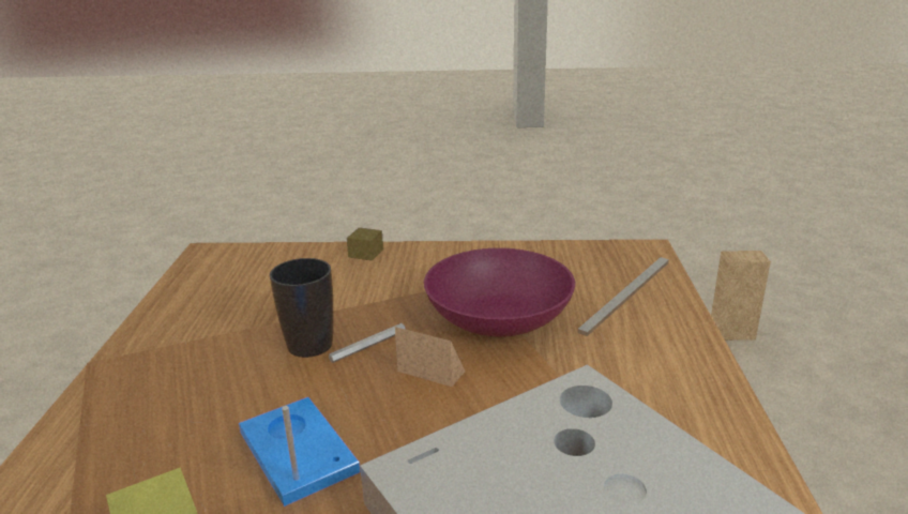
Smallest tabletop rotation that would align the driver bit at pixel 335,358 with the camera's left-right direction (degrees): 39
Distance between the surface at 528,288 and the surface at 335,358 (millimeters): 217
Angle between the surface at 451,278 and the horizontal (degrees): 54
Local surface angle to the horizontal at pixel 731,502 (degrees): 0
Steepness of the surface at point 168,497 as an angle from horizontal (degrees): 0
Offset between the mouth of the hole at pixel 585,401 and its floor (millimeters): 26
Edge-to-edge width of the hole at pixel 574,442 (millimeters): 29
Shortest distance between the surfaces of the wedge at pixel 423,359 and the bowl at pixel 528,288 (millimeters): 39
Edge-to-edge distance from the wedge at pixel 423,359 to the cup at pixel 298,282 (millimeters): 71
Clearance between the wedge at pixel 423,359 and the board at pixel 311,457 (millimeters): 85
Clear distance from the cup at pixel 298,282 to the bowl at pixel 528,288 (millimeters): 87
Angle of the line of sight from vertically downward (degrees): 64
